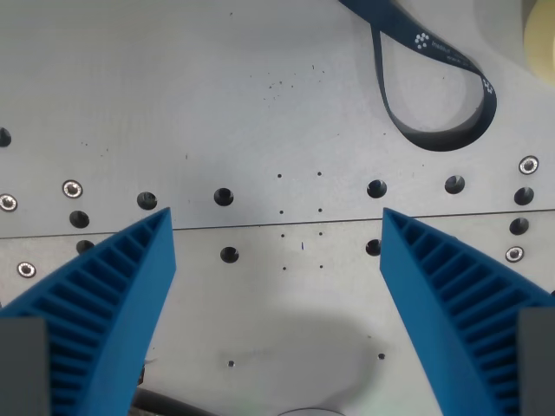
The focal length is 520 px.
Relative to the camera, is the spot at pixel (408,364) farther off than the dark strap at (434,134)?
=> Yes
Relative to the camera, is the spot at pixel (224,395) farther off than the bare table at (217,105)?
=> Yes
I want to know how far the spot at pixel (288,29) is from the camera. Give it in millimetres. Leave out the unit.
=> 423
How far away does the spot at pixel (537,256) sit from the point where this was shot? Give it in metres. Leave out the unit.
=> 0.516
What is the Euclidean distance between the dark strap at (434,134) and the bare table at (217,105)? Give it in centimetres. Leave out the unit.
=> 19.1
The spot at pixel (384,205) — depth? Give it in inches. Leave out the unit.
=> 19.3
